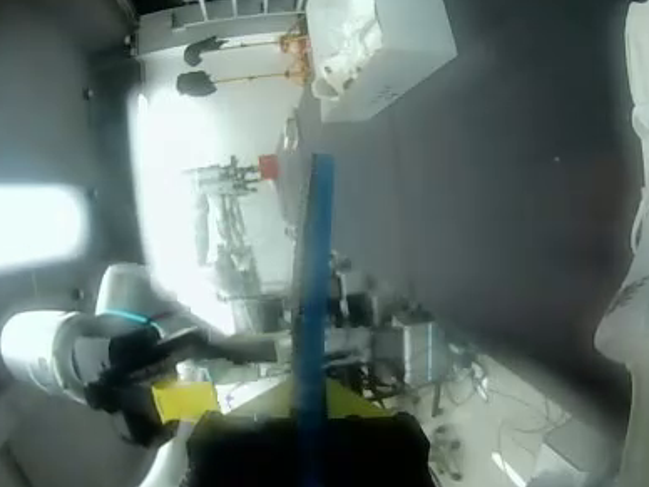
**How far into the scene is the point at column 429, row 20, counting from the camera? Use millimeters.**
around 351 millimeters

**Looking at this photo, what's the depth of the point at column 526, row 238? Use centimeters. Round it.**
around 32 centimeters

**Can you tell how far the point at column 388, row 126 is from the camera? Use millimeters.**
around 623 millimeters

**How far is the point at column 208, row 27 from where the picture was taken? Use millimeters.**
around 4353 millimeters

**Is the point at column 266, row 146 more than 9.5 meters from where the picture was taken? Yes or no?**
no

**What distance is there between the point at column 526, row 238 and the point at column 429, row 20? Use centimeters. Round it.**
around 28 centimeters

